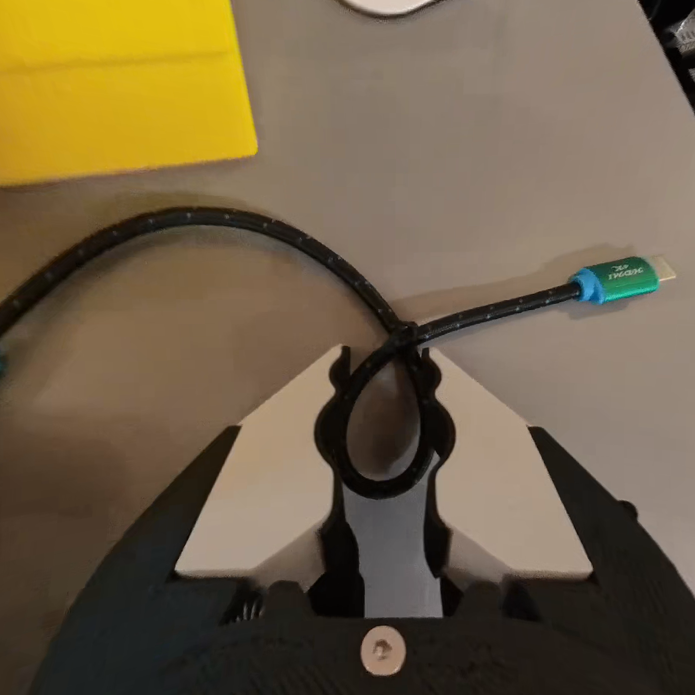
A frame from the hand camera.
Let me know the depth of pixel (539,145).
roughly 179mm
Find the real distance, not the image one, between pixel (76,202) and the grey table at (474,149).
roughly 167mm
Which sits further from the lens, pixel (76,202) or the yellow bin at (78,50)?
pixel (76,202)
In the actual world, the yellow bin at (78,50) is how far from pixel (326,582)?
roughly 179mm
Between pixel (115,241) and pixel (12,670), what's the distance?
roughly 154mm
Quick one: depth of the grey table at (474,149)?
roughly 178mm
Depth estimate for pixel (326,582), please.
roughly 139mm
